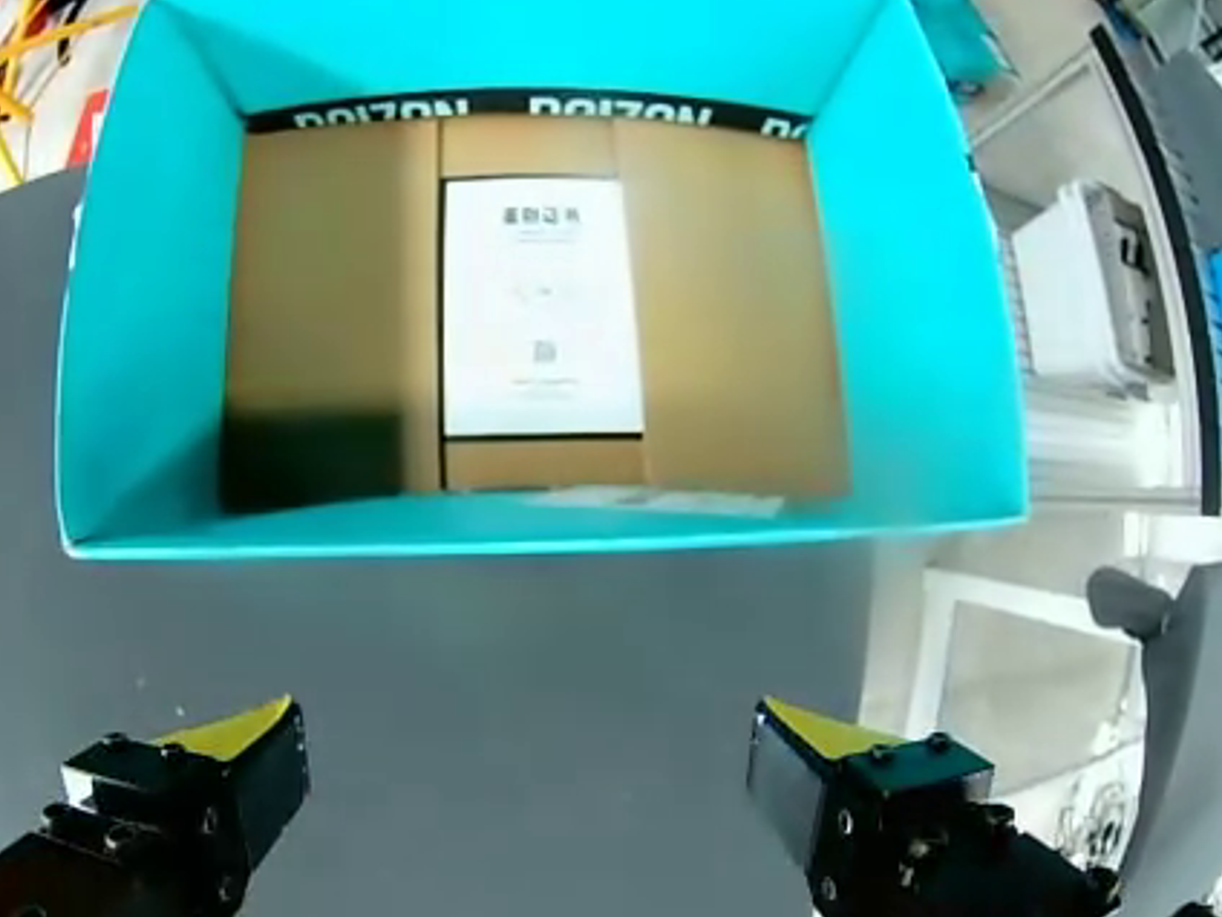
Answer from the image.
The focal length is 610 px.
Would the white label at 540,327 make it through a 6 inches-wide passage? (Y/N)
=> Y
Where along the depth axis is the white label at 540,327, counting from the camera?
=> 13.6 inches
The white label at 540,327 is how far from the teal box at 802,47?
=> 9.4 inches
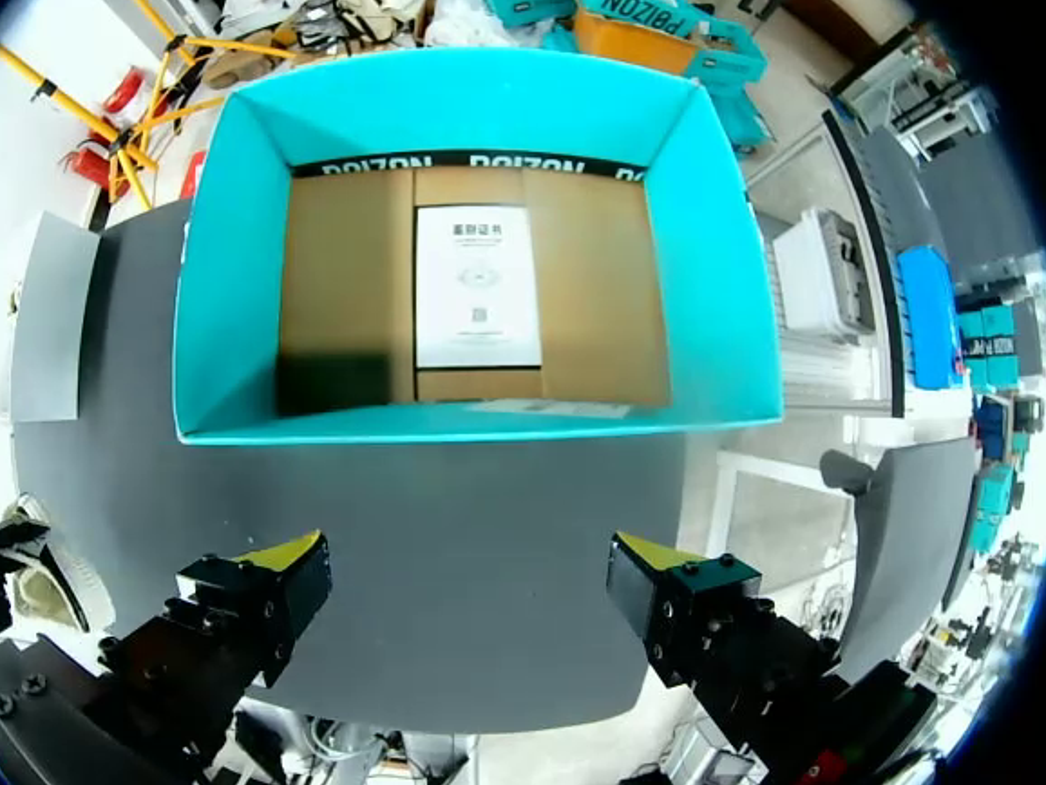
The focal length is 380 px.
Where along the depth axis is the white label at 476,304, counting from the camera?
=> 13.6 inches
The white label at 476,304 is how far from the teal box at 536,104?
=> 7.8 inches
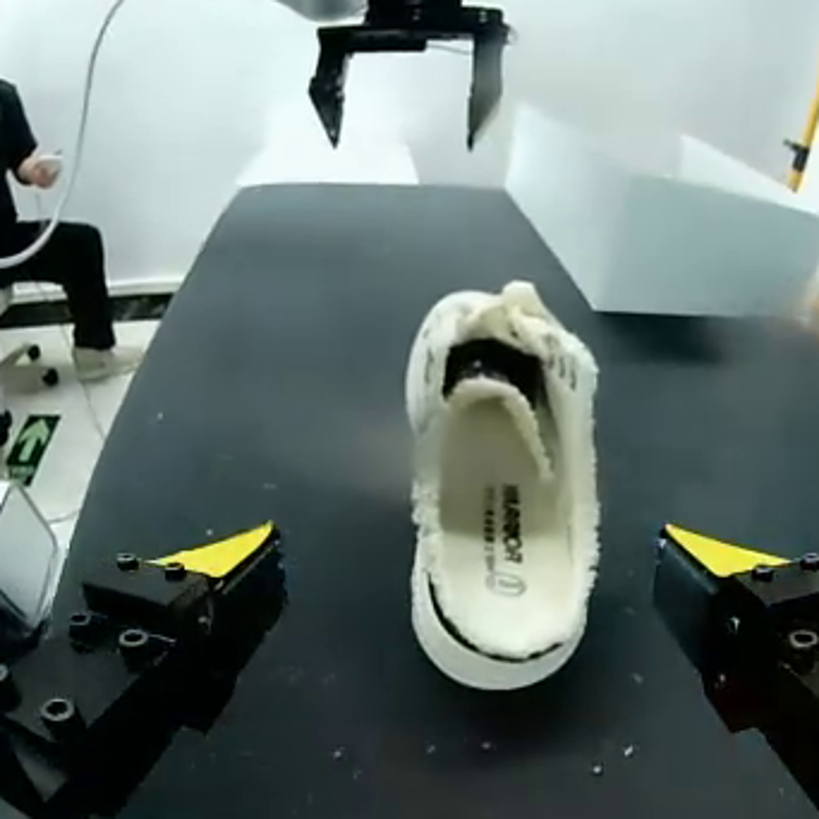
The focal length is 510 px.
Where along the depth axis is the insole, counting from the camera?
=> 7.9 inches
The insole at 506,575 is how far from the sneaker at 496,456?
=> 2.3 inches
